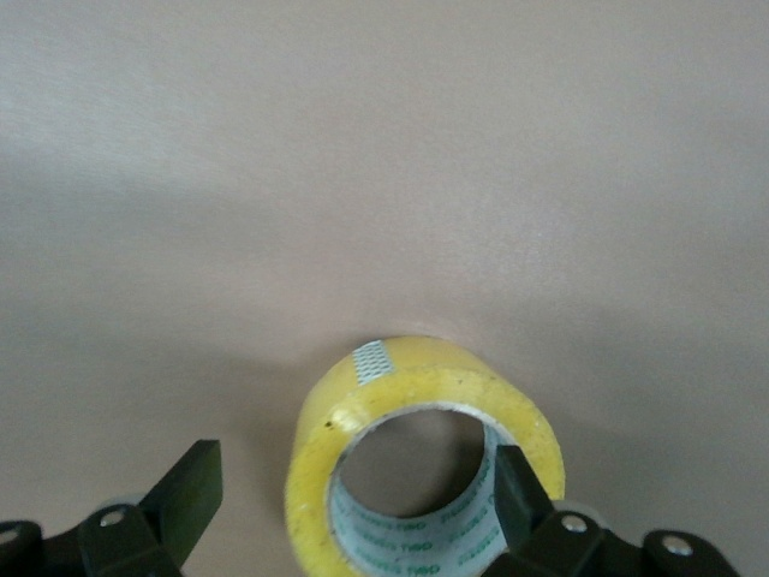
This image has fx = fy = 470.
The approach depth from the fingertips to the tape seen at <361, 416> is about 0.3 in.
